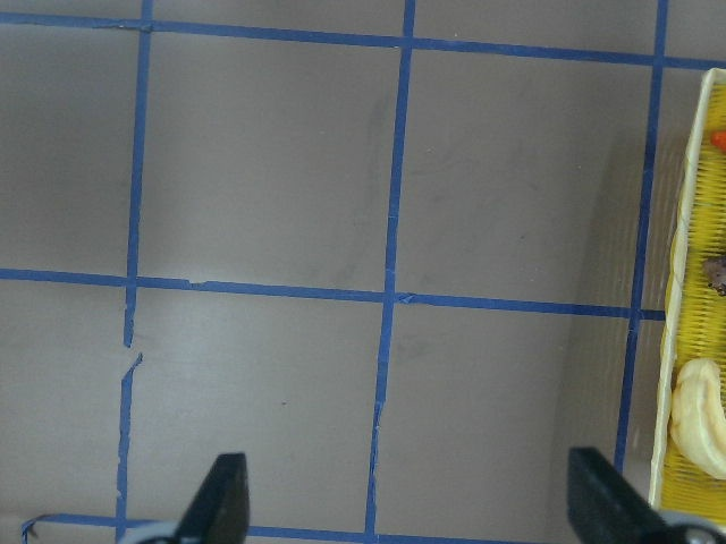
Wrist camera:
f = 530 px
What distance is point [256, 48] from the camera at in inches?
approximately 19.0 inches
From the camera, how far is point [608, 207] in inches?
approximately 19.4 inches
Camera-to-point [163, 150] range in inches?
approximately 19.2 inches
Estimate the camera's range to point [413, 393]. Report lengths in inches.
approximately 19.9 inches
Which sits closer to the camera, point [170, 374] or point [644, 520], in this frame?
point [644, 520]
